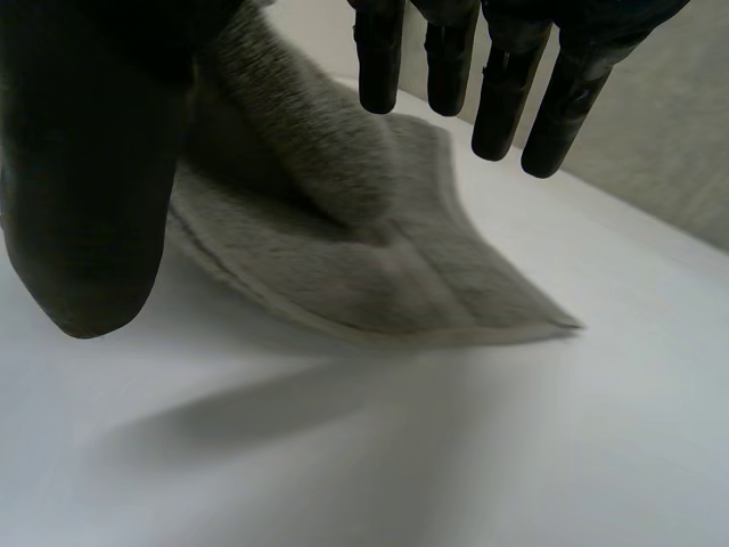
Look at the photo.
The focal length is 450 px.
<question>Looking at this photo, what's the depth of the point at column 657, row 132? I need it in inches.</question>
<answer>21.6</answer>
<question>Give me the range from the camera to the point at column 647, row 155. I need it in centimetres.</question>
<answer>56.1</answer>
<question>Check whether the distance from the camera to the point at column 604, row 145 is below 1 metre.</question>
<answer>Yes.</answer>
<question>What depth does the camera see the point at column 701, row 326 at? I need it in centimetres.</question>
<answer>37.1</answer>
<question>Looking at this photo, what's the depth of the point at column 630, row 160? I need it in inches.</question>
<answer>22.7</answer>
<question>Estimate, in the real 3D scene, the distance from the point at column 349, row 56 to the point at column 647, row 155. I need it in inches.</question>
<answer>19.9</answer>
